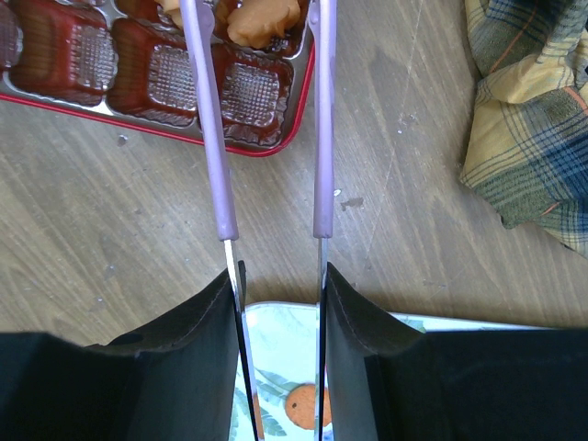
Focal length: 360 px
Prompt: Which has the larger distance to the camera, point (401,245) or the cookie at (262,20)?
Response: Point (401,245).

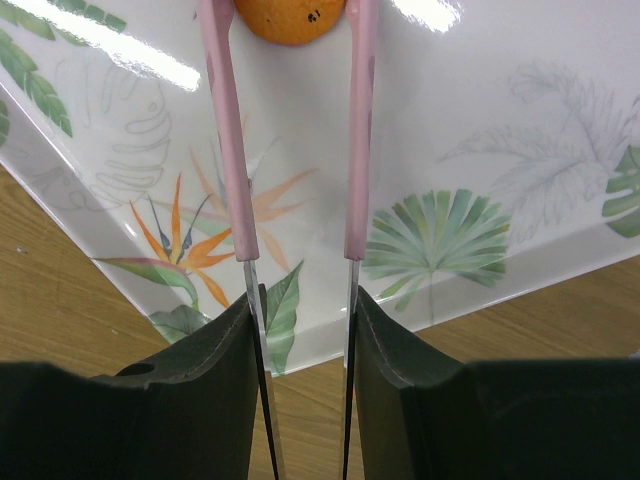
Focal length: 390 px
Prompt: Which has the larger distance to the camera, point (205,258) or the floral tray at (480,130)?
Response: Point (205,258).

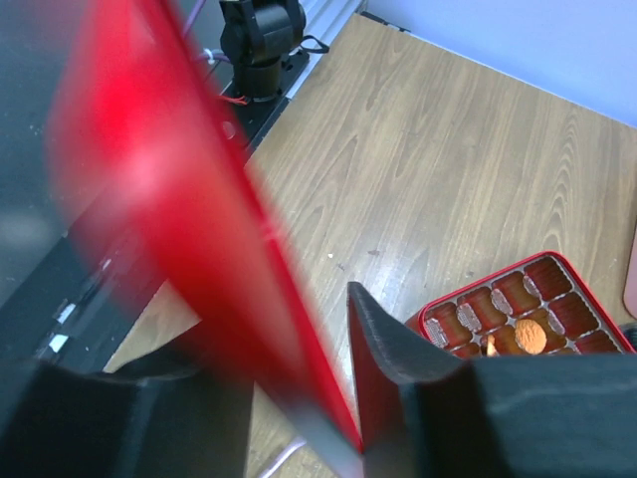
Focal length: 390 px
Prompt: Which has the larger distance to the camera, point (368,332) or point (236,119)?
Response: Point (236,119).

